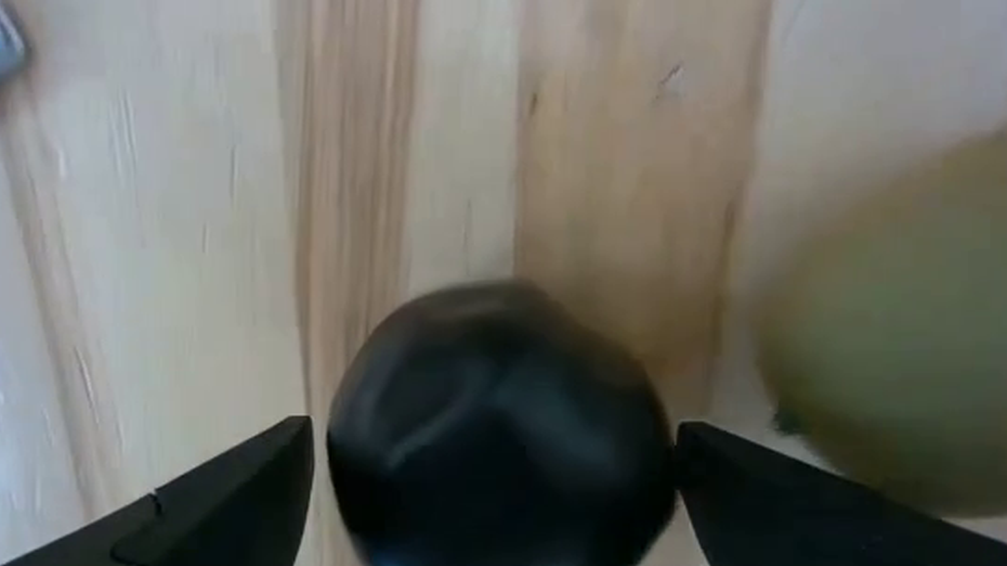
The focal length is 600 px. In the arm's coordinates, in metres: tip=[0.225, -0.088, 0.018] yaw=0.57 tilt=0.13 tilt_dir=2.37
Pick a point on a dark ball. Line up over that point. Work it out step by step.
Dark ball: at (500, 451)
Going straight down, the gripper lands at: (497, 444)
Error right in the picture ~ -0.001 m
Error up in the picture ~ 0.009 m
Picture right, in the arm's axes = (cos(yaw), sin(yaw)) = (cos(0.57), sin(0.57)) = (0.842, 0.540)
Picture up, in the arm's axes = (-sin(yaw), cos(yaw)) = (-0.540, 0.842)
Move = error right * picture right + error up * picture up = -0.001 * (0.842, 0.540) + 0.009 * (-0.540, 0.842) = (-0.006, 0.007) m
New position = tip + move = (0.225, -0.088) + (-0.006, 0.007) = (0.219, -0.081) m
Length of the move = sqrt((-0.006)**2 + 0.007**2) = 0.009 m
Lined up before moving (within 0.02 m)? 0.009 < 0.02, so yes
